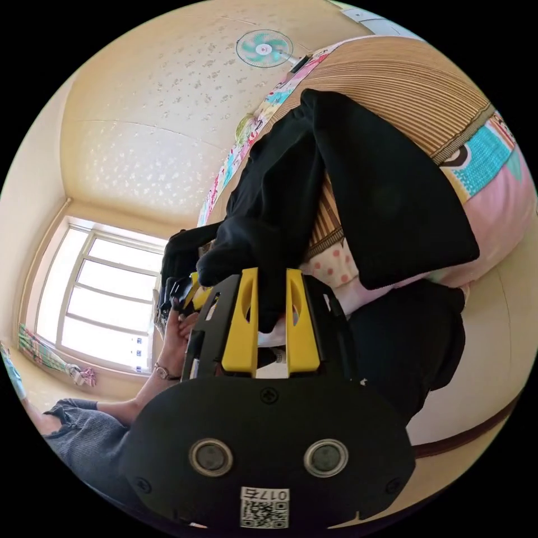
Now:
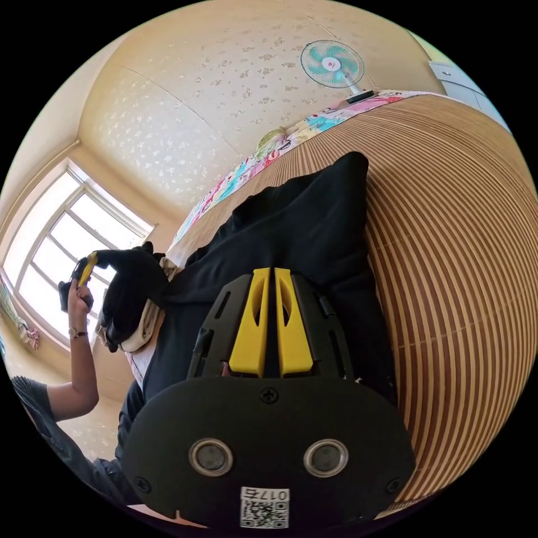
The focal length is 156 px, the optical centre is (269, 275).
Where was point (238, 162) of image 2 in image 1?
[225, 156]
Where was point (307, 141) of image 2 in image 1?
[274, 115]
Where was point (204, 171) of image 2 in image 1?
[198, 175]
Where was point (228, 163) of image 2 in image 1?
[216, 161]
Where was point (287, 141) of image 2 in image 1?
[259, 121]
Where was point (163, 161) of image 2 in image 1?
[158, 181]
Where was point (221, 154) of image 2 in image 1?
[207, 155]
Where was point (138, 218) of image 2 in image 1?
[154, 238]
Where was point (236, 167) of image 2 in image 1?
[225, 161]
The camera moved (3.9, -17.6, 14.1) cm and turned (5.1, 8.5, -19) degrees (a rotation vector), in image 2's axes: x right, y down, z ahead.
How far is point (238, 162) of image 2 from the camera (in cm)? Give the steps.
In image 1: (225, 156)
Lens distortion: too large to triangulate
Depth ≈ 120.8 cm
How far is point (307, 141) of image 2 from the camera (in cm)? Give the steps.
In image 1: (274, 115)
Lens distortion: too large to triangulate
Depth ≈ 43.6 cm
